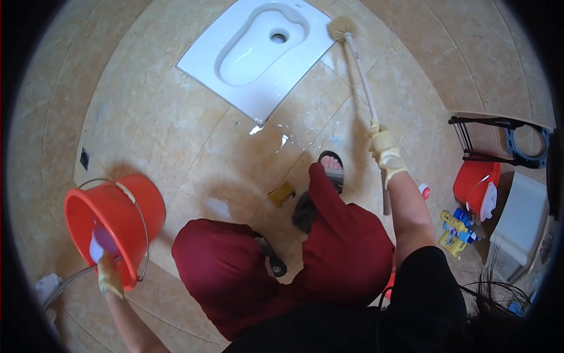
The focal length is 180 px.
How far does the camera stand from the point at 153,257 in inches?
26.91

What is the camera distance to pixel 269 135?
60.6 cm

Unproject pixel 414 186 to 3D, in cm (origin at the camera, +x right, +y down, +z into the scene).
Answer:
(29.5, 2.7, 33.3)

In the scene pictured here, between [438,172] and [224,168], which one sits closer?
[224,168]

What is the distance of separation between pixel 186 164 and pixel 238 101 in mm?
294

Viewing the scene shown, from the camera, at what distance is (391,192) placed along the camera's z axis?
37.3 cm

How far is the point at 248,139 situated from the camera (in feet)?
1.982

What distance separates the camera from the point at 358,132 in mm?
643

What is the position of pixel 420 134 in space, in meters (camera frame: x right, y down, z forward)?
(0.646, -0.190, 0.669)

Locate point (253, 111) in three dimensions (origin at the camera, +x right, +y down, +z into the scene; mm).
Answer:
(-105, -211, 578)

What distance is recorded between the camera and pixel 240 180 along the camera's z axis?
635 mm

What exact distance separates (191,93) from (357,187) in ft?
2.390

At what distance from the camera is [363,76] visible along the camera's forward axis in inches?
18.43

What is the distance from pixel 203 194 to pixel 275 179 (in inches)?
11.11

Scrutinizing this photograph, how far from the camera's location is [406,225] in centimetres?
30.9

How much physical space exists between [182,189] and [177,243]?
37.6 centimetres

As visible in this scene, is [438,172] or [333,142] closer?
[333,142]

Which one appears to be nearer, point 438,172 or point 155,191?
point 155,191

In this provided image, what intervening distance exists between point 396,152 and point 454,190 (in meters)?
0.944

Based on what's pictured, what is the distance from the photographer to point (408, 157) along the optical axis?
2.255 feet

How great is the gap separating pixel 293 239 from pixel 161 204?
56.8 centimetres
